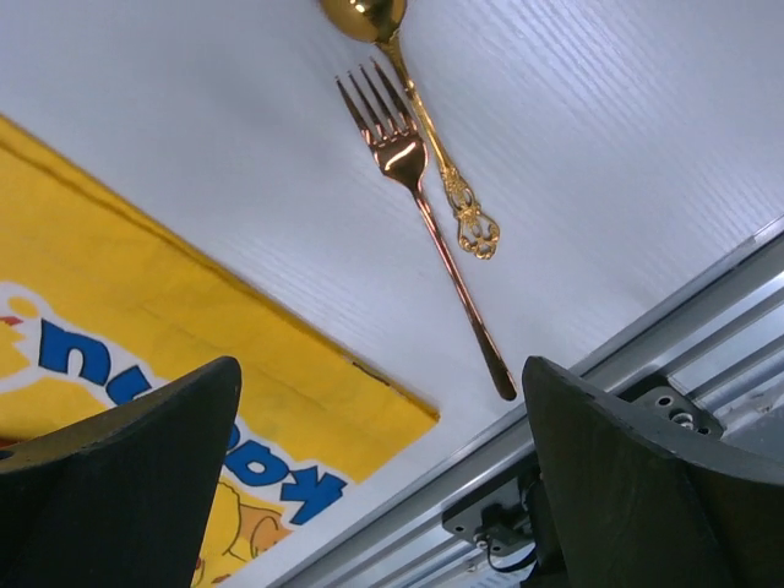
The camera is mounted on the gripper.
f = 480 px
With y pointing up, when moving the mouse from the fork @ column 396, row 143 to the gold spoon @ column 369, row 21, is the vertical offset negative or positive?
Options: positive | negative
positive
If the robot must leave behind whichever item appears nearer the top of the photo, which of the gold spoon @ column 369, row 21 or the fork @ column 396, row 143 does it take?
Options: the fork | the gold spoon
the fork
